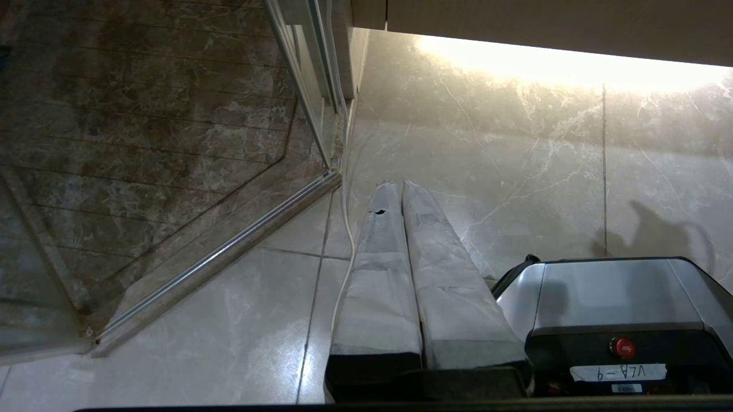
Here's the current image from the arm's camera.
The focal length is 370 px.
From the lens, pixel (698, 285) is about 53.0cm away.
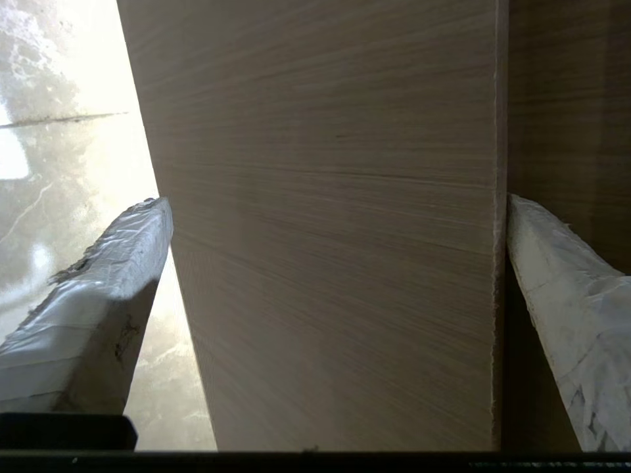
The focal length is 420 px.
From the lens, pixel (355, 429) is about 18.4cm away.
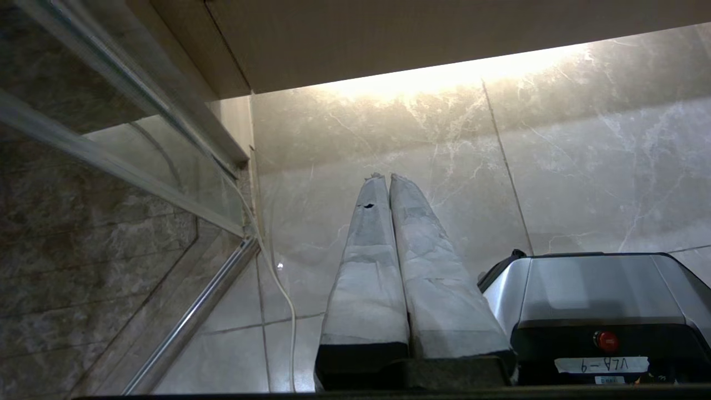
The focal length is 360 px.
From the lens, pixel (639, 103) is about 88.5cm away.
